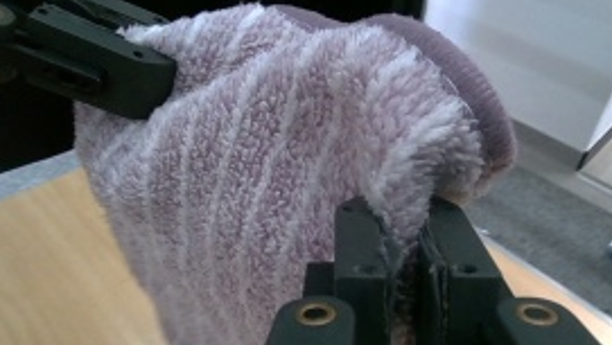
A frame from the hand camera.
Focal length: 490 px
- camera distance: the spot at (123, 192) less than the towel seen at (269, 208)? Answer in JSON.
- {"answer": false}
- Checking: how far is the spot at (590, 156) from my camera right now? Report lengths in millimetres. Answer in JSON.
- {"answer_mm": 1606}
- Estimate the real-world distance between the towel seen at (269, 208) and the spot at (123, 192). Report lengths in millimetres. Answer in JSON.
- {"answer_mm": 59}
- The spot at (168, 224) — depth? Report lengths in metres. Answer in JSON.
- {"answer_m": 0.154}
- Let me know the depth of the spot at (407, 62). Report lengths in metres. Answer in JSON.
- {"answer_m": 0.098}
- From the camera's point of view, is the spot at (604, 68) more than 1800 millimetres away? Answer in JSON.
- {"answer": false}
